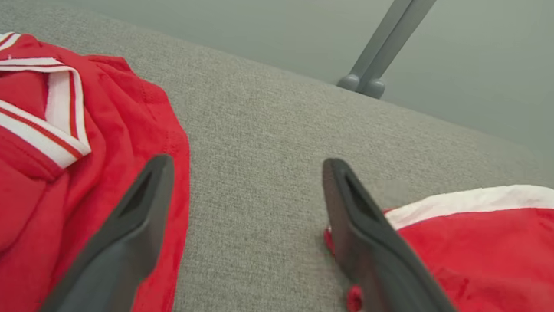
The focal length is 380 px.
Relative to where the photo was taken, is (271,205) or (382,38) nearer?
(271,205)

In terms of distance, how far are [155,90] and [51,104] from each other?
0.235ft

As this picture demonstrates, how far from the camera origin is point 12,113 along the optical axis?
0.485ft

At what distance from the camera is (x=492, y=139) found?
44.5 cm

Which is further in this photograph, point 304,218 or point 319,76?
point 319,76

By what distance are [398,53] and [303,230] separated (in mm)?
541

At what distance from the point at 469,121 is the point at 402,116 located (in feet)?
1.571

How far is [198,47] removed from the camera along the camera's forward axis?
34.7 centimetres

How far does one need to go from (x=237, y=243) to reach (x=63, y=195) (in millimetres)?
93

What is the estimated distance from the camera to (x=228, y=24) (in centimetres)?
59.2

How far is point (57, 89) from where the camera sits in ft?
0.659

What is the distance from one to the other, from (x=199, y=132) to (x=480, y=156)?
0.297 metres

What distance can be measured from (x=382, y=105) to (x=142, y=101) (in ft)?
0.859

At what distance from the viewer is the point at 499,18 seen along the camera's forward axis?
0.648 meters

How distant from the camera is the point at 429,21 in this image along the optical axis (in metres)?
0.640

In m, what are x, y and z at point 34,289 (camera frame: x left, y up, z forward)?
(0.087, -0.048, 0.125)

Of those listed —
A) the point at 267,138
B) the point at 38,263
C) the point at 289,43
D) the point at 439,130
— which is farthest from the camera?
the point at 289,43

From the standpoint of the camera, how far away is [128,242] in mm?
76

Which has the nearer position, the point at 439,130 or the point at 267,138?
the point at 267,138

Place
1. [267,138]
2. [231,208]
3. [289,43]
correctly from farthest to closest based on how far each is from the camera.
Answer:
1. [289,43]
2. [267,138]
3. [231,208]

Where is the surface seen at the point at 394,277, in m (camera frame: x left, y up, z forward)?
(-0.023, -0.024, 0.076)

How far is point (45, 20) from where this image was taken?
281 millimetres

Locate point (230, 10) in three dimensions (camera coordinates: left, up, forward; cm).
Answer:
(7.3, 22.9, 57.6)
